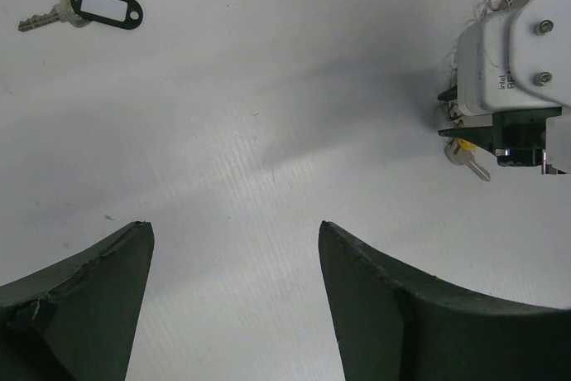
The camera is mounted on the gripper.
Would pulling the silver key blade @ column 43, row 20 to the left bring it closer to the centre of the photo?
no

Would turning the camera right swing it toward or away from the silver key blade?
away from

